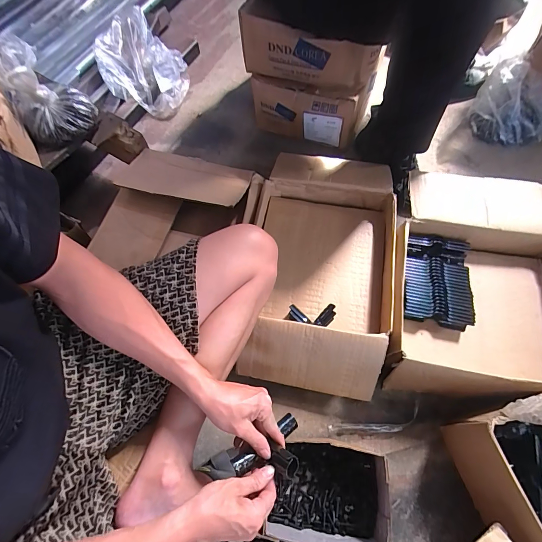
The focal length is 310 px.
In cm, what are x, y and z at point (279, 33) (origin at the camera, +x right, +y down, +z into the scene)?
(1.8, -51.9, 75.8)

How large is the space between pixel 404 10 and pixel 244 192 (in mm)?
515

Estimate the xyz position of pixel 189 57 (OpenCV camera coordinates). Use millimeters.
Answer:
(-262, -675, 1091)

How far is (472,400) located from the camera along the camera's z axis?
1.938 feet

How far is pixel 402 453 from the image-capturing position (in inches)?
21.94

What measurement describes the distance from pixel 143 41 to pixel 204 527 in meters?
1.137

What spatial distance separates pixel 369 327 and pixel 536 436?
31.0 centimetres

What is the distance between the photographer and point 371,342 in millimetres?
529

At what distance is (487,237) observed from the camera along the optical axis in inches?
25.29

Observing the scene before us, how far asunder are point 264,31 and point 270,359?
0.729m

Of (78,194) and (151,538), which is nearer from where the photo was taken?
(151,538)

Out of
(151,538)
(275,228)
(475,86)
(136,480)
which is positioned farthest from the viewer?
(475,86)

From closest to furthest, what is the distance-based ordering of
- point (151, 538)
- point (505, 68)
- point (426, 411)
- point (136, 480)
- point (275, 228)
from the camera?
point (151, 538), point (136, 480), point (426, 411), point (275, 228), point (505, 68)

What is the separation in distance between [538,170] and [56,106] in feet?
3.827

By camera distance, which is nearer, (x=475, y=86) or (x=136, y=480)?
(x=136, y=480)

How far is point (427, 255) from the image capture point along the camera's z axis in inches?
25.86

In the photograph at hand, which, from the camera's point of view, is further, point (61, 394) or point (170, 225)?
point (170, 225)

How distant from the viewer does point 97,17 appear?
1.037 metres

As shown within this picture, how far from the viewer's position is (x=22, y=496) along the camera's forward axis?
0.308 metres

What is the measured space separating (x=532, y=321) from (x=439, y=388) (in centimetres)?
22.1

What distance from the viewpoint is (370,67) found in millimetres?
828

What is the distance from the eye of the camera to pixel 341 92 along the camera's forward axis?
2.718ft

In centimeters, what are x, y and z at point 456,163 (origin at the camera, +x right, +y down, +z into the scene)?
(51.3, -28.8, 89.7)
